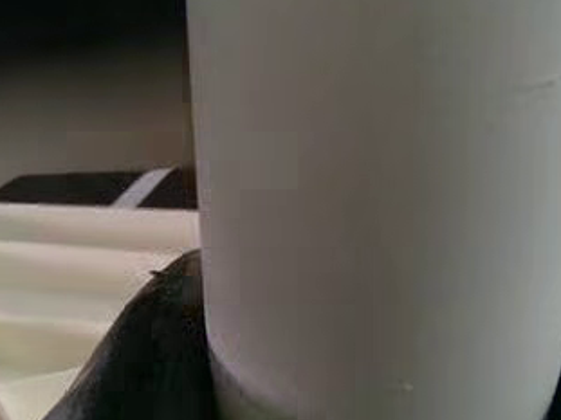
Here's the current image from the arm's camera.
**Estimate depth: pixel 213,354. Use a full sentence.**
From the lens, pixel 213,354 is about 2.7 in away.

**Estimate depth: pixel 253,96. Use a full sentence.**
From the lens, pixel 253,96 is about 2.2 in away.

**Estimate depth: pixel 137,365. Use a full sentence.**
From the lens, pixel 137,365 is about 2.6 in away.

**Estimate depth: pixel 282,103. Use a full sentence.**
From the lens, pixel 282,103 is about 2.1 in away.

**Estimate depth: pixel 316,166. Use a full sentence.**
From the lens, pixel 316,166 is about 2.1 in away.

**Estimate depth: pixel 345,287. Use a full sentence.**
From the lens, pixel 345,287 is about 2.2 in away.

